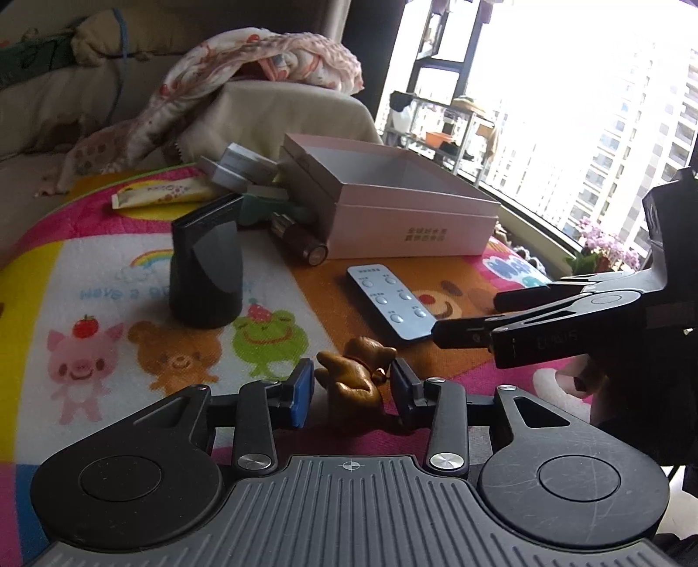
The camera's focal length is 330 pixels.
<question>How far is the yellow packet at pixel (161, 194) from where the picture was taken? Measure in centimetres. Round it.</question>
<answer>Approximately 28 centimetres.</answer>
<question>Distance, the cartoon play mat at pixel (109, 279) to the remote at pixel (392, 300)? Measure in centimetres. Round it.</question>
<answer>Approximately 21 centimetres.</answer>
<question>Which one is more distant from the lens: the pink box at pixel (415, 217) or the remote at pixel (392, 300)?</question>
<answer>The pink box.</answer>
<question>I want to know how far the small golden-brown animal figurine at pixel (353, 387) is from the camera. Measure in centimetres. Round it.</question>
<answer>Approximately 13 centimetres.</answer>
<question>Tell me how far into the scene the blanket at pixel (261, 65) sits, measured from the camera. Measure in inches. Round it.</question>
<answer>Approximately 17 inches.</answer>
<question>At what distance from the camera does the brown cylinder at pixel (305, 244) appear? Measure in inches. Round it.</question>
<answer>Approximately 10 inches.</answer>
